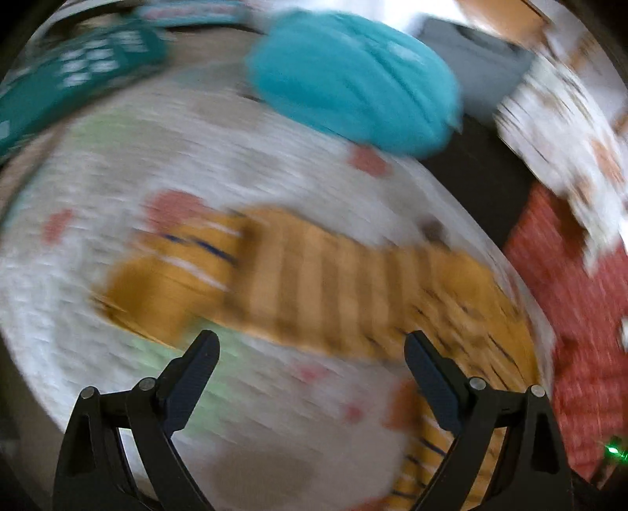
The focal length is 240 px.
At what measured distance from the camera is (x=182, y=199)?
0.671 feet

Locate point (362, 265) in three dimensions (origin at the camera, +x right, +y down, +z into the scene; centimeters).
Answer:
(5.5, -0.1, 26.5)

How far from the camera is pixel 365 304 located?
0.793 feet

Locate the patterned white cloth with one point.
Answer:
[98, 235]

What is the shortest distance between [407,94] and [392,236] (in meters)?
0.230

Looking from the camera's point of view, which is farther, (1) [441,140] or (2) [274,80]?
(1) [441,140]

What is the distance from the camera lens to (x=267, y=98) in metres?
0.276

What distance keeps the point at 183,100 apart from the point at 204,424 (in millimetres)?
382

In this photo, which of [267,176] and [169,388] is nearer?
[169,388]

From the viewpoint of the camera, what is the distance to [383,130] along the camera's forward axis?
1.048 feet

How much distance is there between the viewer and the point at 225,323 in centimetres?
17.3

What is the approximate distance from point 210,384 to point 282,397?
0.057 metres

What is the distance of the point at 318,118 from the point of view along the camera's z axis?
298 mm

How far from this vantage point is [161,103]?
0.743ft

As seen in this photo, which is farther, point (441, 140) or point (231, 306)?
point (441, 140)

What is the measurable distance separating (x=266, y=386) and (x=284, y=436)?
44mm

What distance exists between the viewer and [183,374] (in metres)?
0.073

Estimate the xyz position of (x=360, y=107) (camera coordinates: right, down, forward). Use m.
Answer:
(0.068, -0.225, 0.288)
